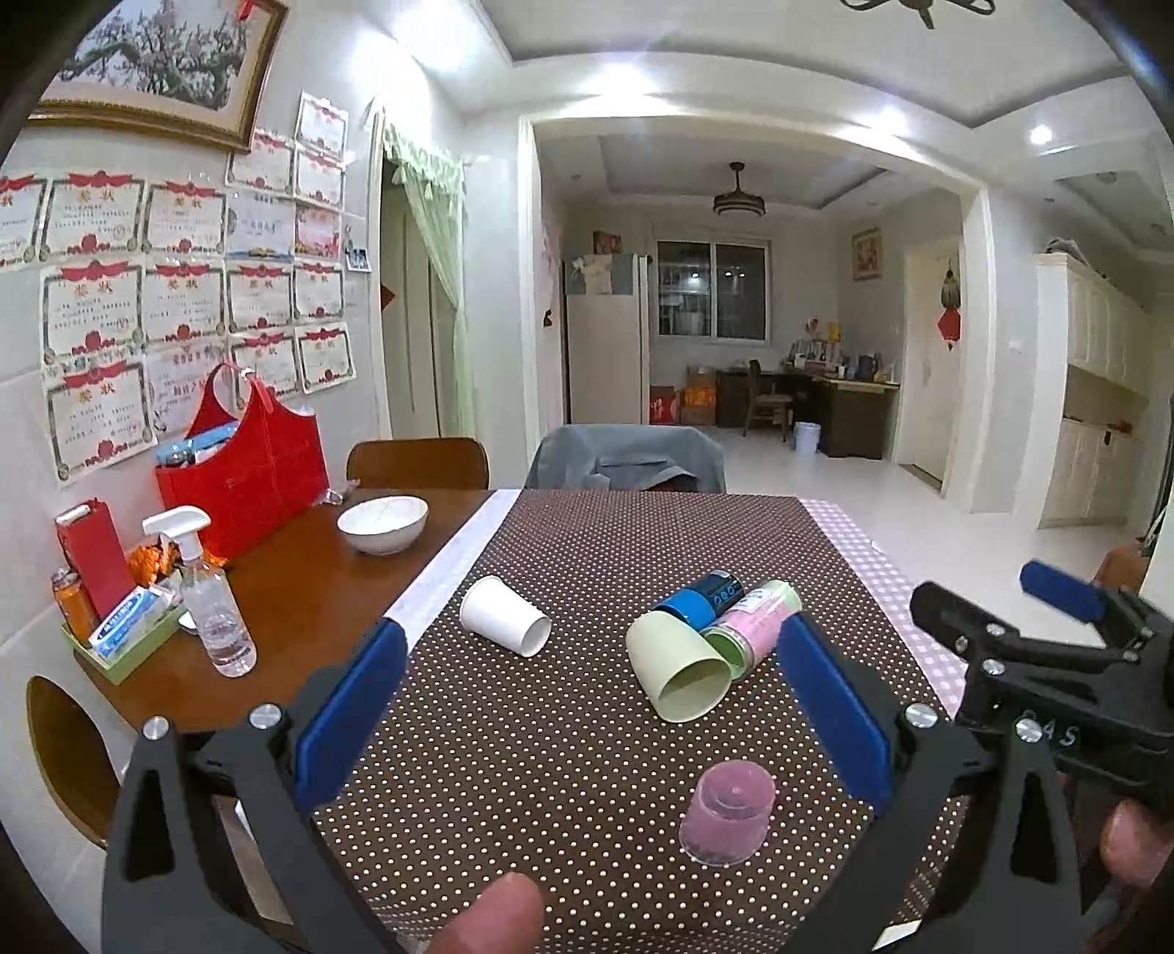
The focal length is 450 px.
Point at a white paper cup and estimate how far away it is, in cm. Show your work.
Location: (495, 610)
Endpoints: (465, 594), (548, 636)
Size in the image = sqrt((548 - 465)^2 + (636 - 594)^2) = 93 px
Physical size: about 10.6 cm
Depth = focal length * physical size / size in the image = 450 * 10.6 / 93 = 51.3 cm
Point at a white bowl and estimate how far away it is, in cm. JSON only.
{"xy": [389, 534], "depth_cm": 68.5}
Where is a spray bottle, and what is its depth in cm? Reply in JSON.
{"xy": [213, 584], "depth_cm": 39.4}
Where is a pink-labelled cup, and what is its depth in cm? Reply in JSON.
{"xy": [727, 820], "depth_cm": 22.2}
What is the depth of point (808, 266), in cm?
432.3
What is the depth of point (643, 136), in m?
2.69
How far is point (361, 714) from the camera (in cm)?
8.2
